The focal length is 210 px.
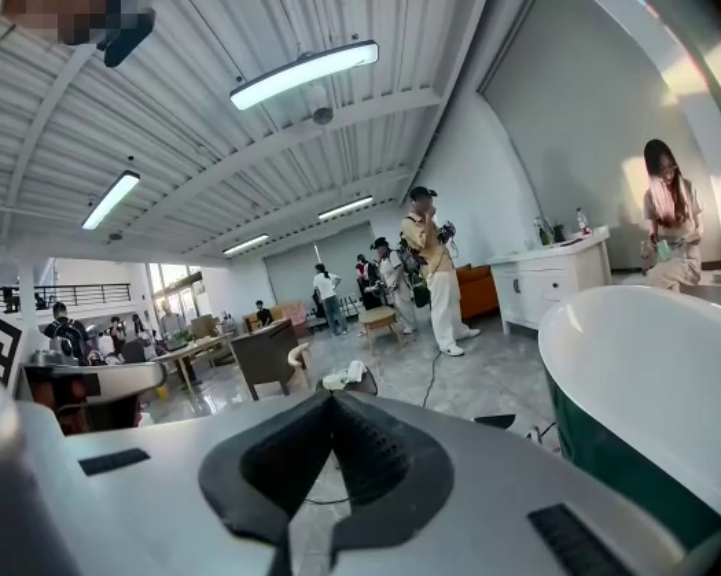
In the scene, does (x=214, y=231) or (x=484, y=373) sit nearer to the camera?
(x=484, y=373)

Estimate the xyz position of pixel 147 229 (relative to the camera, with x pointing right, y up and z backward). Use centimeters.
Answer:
(-353.0, 99.4, -235.1)

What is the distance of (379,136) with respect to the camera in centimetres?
273.8

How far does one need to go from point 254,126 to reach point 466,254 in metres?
3.546

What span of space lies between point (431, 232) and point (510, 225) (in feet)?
3.548

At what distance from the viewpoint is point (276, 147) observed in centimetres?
199.1

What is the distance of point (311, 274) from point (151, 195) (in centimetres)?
328.9

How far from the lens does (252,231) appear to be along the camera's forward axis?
4.067m

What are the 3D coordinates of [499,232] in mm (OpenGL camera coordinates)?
(1768, 689, -2384)

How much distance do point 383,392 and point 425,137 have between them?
3.532 m

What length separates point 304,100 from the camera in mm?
1657

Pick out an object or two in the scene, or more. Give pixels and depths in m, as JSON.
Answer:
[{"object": "nozzle", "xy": [495, 418], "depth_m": 0.736}]

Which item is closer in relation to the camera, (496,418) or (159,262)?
(496,418)

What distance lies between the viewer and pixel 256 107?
1495 mm

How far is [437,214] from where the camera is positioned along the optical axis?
390.3 cm

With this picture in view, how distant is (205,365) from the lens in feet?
12.838

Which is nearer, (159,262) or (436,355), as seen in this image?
(436,355)

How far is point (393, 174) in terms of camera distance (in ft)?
12.868
